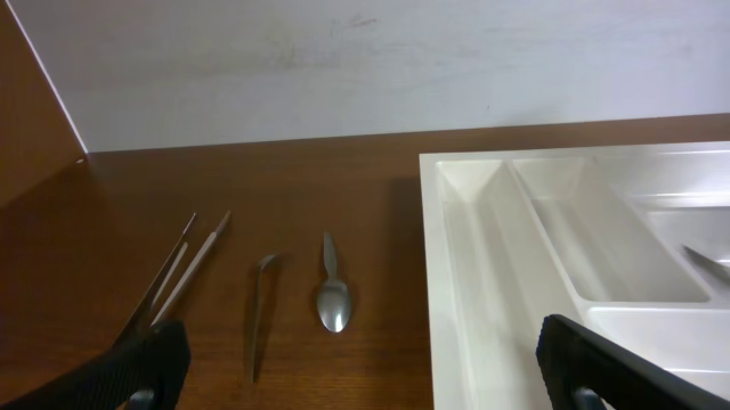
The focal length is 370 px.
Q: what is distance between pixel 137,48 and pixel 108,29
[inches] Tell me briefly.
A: I'd say 1.7 in.
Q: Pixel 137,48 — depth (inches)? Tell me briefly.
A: Close to 21.7 in.
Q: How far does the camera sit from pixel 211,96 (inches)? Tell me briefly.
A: Approximately 22.9 in.
